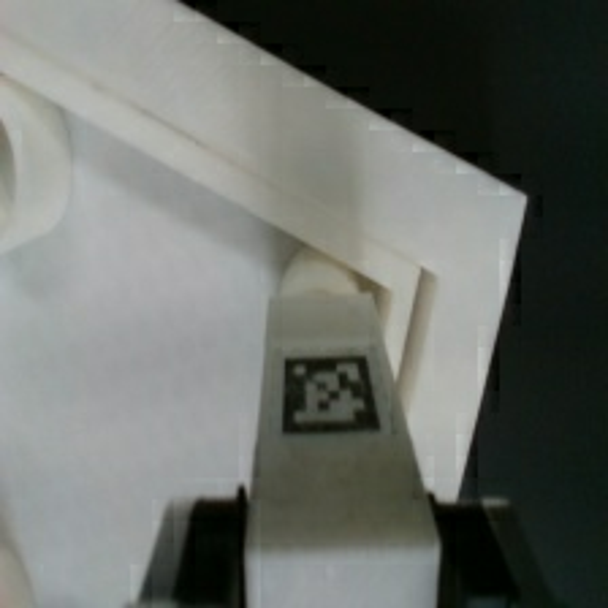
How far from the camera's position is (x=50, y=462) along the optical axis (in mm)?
180

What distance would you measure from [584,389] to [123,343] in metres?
0.178

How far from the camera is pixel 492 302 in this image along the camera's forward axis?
0.436ft

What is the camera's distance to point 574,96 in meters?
0.148

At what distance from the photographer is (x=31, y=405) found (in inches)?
6.98

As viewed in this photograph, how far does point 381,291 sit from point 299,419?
0.061 meters

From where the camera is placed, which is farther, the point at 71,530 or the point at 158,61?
the point at 71,530

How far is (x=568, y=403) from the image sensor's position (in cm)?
16.3

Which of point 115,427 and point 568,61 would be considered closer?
point 568,61

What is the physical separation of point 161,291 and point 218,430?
0.038 metres

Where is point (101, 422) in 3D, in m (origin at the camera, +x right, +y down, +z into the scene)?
(-0.085, 0.028, 0.176)

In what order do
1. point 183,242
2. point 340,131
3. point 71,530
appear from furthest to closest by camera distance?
1. point 71,530
2. point 183,242
3. point 340,131

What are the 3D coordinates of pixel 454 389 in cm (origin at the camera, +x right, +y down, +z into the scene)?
(4.7, 1.6, 13.7)

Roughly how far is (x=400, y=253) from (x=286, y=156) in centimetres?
3.9

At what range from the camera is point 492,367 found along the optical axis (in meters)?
0.163

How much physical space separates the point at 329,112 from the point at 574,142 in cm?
8.9

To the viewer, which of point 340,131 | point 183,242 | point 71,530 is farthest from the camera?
point 71,530

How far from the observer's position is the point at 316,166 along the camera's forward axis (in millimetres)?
131

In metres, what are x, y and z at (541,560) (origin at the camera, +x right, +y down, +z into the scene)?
(0.094, 0.059, 0.173)

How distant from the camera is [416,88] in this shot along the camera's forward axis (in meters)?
0.151

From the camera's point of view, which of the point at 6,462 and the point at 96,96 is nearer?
the point at 96,96

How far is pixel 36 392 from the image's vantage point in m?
0.176

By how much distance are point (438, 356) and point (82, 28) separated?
123mm
